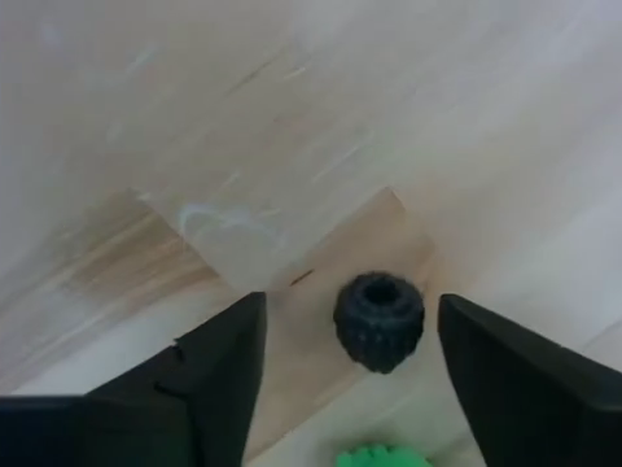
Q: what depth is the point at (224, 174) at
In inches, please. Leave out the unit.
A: 4.0
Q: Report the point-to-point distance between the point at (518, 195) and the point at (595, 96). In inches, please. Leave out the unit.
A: 1.3
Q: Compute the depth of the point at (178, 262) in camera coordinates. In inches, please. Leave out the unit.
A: 4.2
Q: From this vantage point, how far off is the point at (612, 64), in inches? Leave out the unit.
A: 4.3
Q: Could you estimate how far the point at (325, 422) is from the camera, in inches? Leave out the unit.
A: 5.1
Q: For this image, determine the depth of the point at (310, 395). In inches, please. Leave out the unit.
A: 5.0
